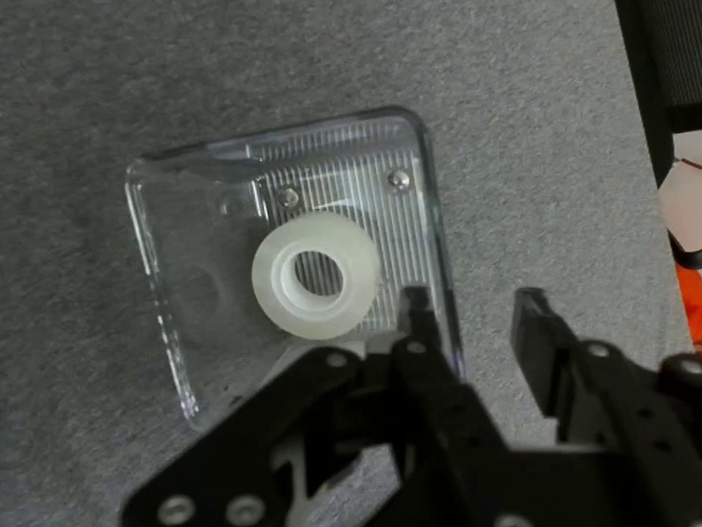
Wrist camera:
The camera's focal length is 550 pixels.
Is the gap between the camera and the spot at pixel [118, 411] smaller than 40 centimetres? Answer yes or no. yes
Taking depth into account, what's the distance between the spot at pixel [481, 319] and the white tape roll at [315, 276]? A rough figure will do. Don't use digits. fifteen centimetres
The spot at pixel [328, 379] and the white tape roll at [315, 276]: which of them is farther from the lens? the white tape roll at [315, 276]
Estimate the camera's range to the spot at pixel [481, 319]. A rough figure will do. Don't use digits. thirty-five centimetres
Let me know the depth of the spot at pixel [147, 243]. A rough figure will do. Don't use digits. twenty-three centimetres
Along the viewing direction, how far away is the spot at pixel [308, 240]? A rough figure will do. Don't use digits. twenty-three centimetres
